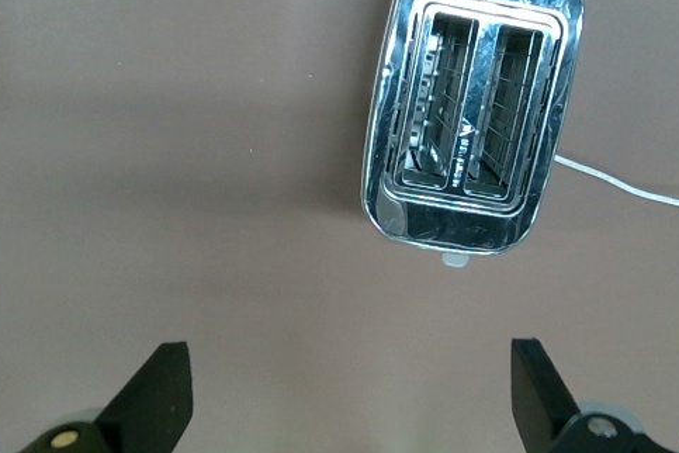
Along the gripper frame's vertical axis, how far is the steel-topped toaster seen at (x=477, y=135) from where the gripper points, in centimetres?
3.9cm up

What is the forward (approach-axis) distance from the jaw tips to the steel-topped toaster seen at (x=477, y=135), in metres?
0.289m

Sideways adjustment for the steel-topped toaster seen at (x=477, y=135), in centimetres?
8.7cm right

